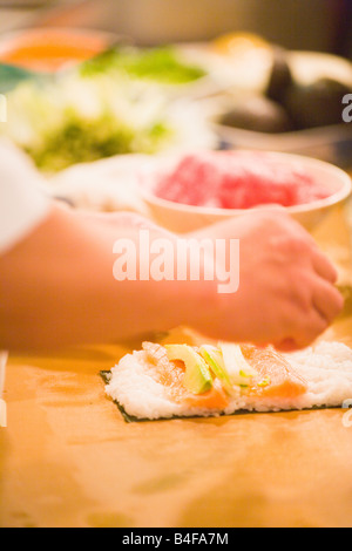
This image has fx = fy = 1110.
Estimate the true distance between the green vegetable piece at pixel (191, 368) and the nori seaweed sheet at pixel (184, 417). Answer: 3.7cm
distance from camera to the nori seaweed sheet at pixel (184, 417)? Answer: 77.0cm
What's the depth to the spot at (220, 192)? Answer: 97.0cm
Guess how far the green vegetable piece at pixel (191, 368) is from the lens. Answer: 78.7cm
